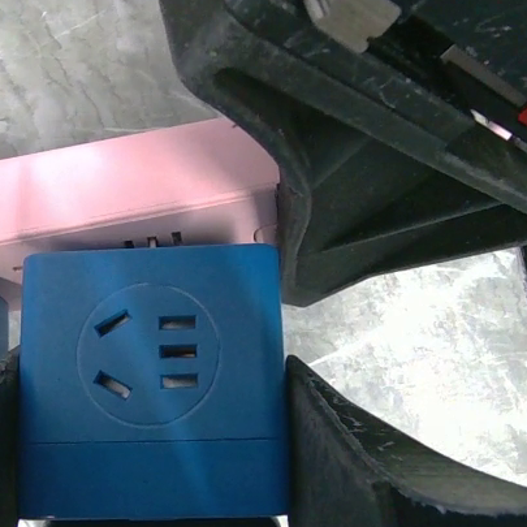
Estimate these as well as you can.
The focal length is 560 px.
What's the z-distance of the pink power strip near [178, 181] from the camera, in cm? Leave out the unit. 13.9
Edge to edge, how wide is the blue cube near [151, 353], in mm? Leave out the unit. 56
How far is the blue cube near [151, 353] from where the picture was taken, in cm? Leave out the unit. 12.0
